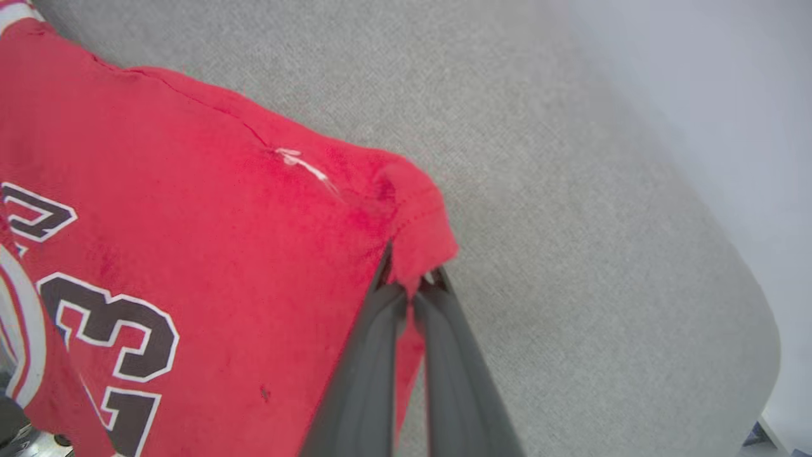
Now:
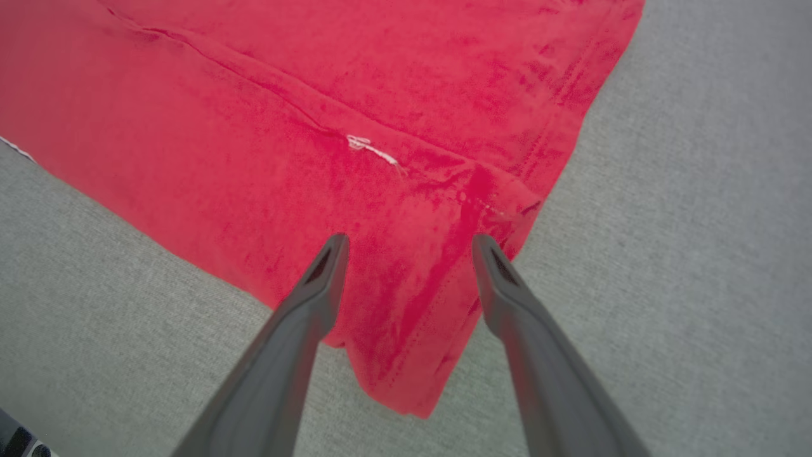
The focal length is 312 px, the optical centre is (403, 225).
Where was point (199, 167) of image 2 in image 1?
[218, 270]
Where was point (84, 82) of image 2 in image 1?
[134, 156]
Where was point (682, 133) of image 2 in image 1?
[562, 346]
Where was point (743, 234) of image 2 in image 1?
[567, 423]
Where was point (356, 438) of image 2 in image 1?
out of view
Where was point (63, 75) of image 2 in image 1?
[114, 140]
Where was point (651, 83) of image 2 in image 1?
[560, 304]
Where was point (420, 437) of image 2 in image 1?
out of view
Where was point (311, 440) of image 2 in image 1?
out of view
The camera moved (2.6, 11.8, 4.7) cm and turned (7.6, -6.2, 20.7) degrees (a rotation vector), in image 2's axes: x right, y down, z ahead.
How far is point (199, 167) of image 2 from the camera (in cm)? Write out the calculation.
In image 1: (218, 270)
Lens distortion: small
With the camera's turn undone = (218, 270) rotated by (-7.6, 6.2, -20.7) degrees = (288, 366)
Shift in y = 366 - 167 = 199 px
Pixels from centre = 366 - 225 = 141 px
Depth = (focal length · move down - pixels from centre · move ahead) / shift = (312 · 11.8 - 141 · 4.7) / 199 = (3681.6 - 662.7) / 199 = 3018.9 / 199 = 15.2 cm
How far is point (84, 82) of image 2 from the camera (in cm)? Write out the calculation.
In image 1: (134, 156)
Lens distortion: too large to triangulate
Estimated depth ≈ 15.9 cm
